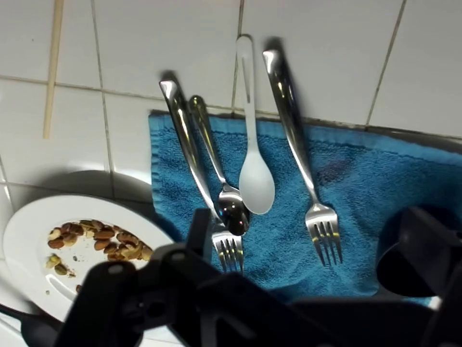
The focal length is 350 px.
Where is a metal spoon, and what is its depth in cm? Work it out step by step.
Position in the image: (233, 210)
Opposite edges: (189, 102), (243, 233)
Apparent span = sqrt((243 - 189)**2 + (233 - 102)**2) = 142 px
Real span ~ 12.6 cm
Distance from the camera = focal length * real span / apparent span = 350 * 12.6 / 142 = 31.1 cm
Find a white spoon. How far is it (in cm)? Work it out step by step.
Position in the image: (256, 183)
Opposite edges: (236, 42), (260, 214)
Apparent span = sqrt((260 - 236)**2 + (214 - 42)**2) = 174 px
Real span ~ 14.9 cm
Distance from the camera = focal length * real span / apparent span = 350 * 14.9 / 174 = 30.0 cm
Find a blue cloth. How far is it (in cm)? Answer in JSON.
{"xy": [380, 174], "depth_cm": 30.3}
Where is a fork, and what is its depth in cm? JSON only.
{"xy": [321, 216], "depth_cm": 32.6}
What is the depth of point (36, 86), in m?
0.299
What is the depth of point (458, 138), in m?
0.283
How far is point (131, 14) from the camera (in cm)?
26.1
